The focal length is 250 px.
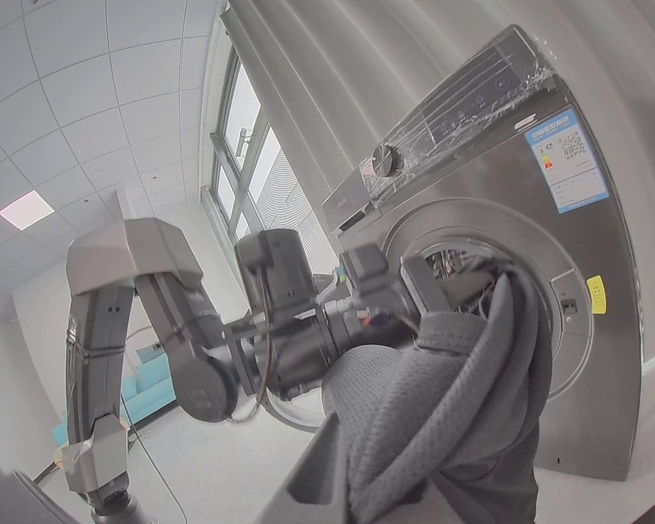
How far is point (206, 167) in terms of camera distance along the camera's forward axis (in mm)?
3454

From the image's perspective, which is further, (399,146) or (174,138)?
(174,138)

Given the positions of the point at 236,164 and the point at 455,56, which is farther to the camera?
the point at 236,164

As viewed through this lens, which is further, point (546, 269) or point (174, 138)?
point (174, 138)

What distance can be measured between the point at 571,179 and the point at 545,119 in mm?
78

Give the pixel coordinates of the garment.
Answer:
(441, 388)

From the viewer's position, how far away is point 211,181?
3.837m

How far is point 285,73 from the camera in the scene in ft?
3.772

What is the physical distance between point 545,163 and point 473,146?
3.90 inches

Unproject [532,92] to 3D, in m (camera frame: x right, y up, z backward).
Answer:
(0.227, 0.202, -0.193)

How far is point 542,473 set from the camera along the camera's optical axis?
0.324 m

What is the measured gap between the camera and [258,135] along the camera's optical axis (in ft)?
6.989

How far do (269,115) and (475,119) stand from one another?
1409mm

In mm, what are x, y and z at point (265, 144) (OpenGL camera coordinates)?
(-583, 1085, -2165)

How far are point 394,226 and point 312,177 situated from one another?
36.39 inches

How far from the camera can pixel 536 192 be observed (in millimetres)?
243

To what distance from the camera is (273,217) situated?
2.644 meters

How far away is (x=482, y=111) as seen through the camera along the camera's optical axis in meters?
0.253
